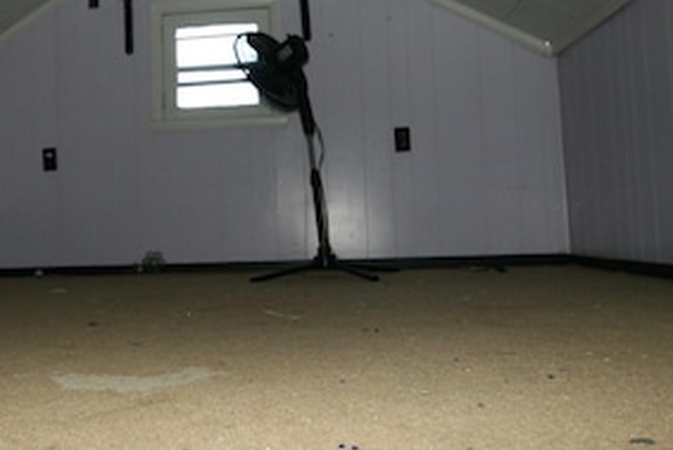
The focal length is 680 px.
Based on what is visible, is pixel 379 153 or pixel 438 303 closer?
pixel 438 303

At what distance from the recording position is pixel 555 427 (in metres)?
1.04

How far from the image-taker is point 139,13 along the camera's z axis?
4728 mm

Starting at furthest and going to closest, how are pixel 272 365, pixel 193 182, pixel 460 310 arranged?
pixel 193 182, pixel 460 310, pixel 272 365

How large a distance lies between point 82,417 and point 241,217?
3.75 meters

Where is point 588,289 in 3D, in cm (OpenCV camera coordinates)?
(100, 26, 320)

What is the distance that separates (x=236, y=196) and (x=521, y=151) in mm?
1909

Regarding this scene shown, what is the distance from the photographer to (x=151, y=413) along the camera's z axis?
1.03 metres

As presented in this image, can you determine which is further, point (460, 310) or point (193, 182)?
point (193, 182)

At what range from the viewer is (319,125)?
15.7 ft

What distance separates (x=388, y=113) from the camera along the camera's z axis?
15.8 ft

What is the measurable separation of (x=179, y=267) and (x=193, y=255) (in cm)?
13

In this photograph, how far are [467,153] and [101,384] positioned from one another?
3957 millimetres

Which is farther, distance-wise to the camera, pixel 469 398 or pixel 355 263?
pixel 355 263

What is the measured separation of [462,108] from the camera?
4.88m

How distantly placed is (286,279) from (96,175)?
5.63 ft

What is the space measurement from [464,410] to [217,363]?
56 centimetres

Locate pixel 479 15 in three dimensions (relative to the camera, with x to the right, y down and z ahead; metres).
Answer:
(0.90, -1.40, 4.84)

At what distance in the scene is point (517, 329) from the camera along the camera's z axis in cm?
198

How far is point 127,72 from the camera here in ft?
15.3

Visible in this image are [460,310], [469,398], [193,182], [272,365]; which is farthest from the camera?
[193,182]

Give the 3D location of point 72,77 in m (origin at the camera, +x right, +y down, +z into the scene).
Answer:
(-1.91, -1.08, 4.62)

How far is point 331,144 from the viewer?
4.78m
